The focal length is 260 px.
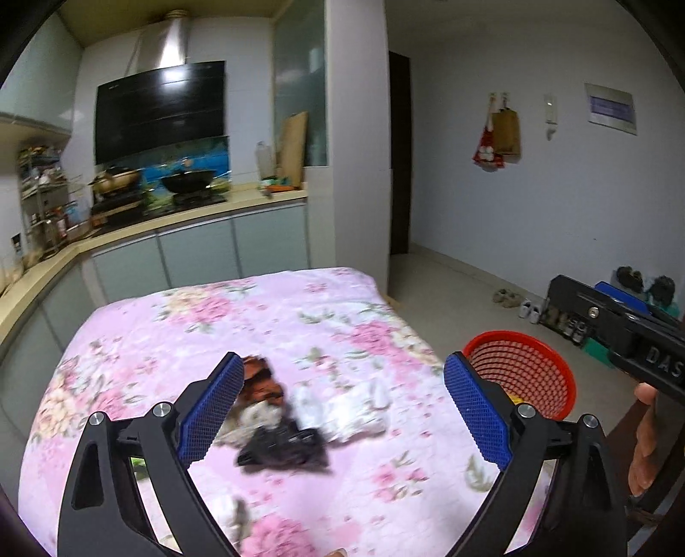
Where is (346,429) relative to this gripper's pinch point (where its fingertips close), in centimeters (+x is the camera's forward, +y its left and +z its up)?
(9.8, -0.4, -10.6)

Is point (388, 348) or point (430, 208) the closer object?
point (388, 348)

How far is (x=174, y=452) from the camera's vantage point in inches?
1.93

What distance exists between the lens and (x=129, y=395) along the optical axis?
0.825 feet

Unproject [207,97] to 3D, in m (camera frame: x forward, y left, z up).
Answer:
(1.118, 0.797, 1.106)

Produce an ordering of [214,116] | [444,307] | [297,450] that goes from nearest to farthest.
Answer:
[297,450]
[214,116]
[444,307]

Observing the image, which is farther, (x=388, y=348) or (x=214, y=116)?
(x=214, y=116)

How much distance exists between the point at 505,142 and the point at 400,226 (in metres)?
1.342

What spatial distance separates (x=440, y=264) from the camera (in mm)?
2355

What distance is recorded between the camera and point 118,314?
0.399 meters

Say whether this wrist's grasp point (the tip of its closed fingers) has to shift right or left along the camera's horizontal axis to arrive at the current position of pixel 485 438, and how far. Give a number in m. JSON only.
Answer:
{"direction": "right", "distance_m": 0.047}

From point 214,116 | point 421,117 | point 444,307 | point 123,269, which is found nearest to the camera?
point 123,269

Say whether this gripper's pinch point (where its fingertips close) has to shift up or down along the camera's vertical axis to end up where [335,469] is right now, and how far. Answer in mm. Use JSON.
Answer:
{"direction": "down", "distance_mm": 140}

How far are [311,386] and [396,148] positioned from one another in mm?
2357

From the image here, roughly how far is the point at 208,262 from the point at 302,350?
97.9 cm

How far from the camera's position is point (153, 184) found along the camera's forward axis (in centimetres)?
124.0

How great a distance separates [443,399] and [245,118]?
71.45 inches

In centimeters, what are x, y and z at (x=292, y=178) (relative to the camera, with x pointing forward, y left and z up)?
(126.9, 25.7, 54.8)

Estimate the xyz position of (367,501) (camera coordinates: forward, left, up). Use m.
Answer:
(0.171, -0.023, -0.189)

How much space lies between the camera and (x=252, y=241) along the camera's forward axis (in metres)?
1.219

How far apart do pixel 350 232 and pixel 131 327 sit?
96.4cm

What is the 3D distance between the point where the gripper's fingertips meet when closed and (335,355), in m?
0.227

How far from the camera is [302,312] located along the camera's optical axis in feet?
1.465

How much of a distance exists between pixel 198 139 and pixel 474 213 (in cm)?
212.3

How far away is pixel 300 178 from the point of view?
1240mm

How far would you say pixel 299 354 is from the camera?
0.354 m

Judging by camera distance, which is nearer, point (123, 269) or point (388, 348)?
point (388, 348)
